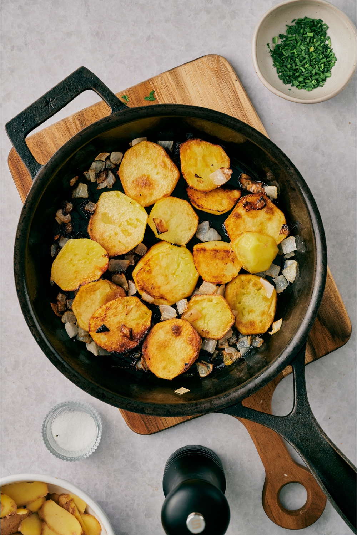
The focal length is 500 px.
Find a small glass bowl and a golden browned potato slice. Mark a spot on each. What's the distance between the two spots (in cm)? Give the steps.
Small glass bowl: at (51, 438), depth ≈ 49.7 cm
Golden browned potato slice: at (147, 173), depth ≈ 45.2 cm
Gap in the image plane ≈ 27.5 cm
Depth gap = 49.7 − 45.2 = 4.5 cm
Distance = √(gap in the image plane² + depth gap²) = √(27.5² + 4.5²) = 27.9 cm
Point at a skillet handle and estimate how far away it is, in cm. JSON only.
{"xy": [53, 107], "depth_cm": 41.4}
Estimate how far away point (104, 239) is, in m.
0.453
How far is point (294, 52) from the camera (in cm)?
49.9
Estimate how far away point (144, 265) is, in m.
0.445
